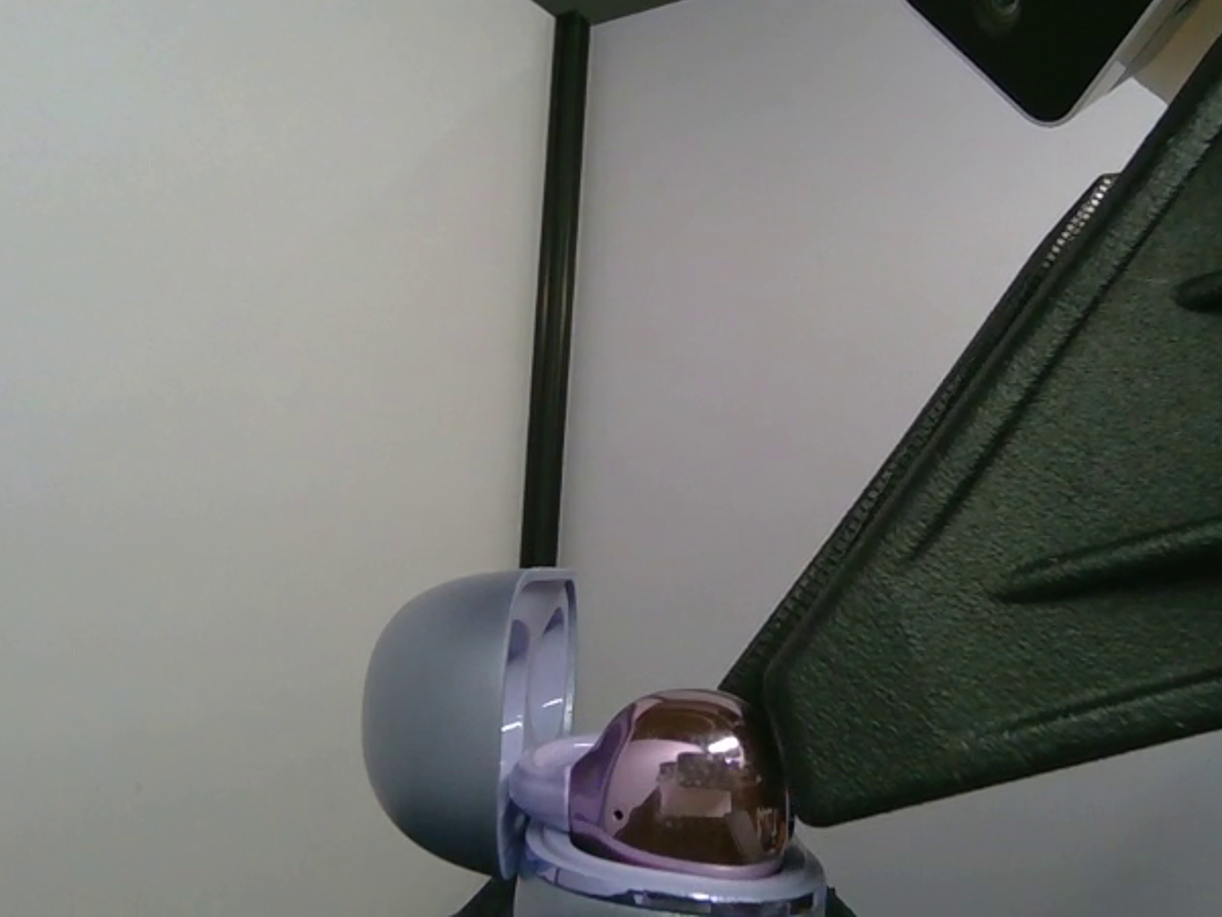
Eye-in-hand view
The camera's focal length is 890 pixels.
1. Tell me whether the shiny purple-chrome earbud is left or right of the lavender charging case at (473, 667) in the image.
Right
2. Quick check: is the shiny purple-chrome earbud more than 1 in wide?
Nope
